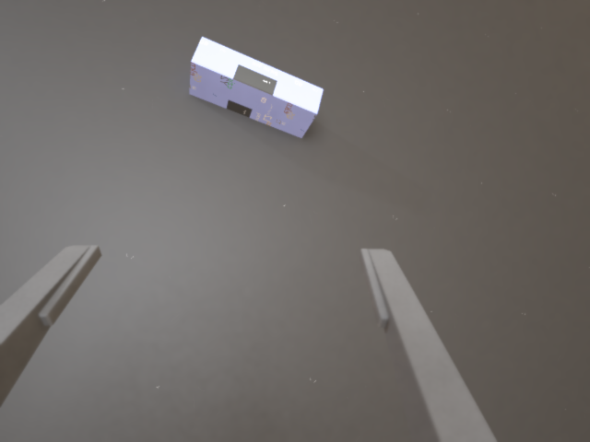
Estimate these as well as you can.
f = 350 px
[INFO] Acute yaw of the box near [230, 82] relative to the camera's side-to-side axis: 13 deg
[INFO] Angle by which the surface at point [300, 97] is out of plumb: 90 deg
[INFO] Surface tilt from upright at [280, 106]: 0 deg
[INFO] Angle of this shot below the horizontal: 65 deg
